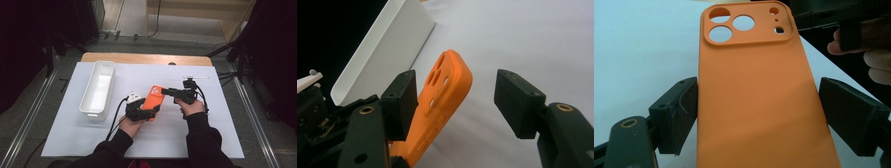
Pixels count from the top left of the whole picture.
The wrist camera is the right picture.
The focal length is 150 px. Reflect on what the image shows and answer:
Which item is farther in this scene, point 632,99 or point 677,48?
point 677,48

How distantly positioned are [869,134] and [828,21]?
12.8 cm

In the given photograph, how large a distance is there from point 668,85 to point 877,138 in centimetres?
18.4

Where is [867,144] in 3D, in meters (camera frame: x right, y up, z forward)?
(0.054, -0.026, 0.064)

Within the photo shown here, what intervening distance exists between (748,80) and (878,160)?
26.4 cm

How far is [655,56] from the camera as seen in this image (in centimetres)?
19.9

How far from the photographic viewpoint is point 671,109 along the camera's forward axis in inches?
2.45

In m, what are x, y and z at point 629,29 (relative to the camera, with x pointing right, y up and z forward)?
(-0.159, 0.077, 0.213)

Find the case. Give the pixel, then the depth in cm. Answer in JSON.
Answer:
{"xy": [759, 87], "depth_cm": 8.4}

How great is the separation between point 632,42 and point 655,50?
30 mm

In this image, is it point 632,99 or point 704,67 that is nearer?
point 704,67

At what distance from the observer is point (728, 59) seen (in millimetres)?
91

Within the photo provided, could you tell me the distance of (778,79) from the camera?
3.39 inches

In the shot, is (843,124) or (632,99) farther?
(632,99)

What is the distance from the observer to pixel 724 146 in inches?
2.89

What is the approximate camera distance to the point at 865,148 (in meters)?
0.065

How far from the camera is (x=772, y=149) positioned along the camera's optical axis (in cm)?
7.3

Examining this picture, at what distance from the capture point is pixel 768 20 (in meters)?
0.104
